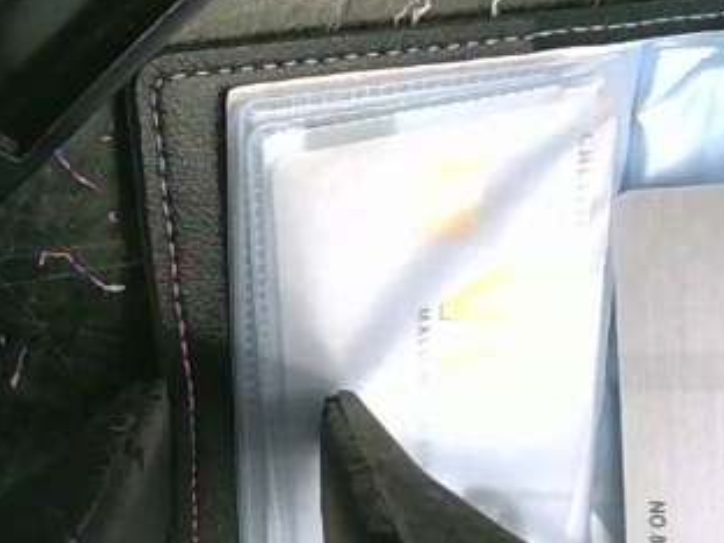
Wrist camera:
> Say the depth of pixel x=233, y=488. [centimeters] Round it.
16
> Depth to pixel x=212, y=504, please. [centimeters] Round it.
16
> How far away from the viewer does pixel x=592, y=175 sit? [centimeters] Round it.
15
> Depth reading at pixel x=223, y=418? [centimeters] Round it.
15
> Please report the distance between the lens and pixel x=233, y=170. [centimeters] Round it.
14
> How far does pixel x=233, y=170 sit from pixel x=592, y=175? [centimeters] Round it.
5
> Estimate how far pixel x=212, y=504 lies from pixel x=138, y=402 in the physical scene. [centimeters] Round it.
3
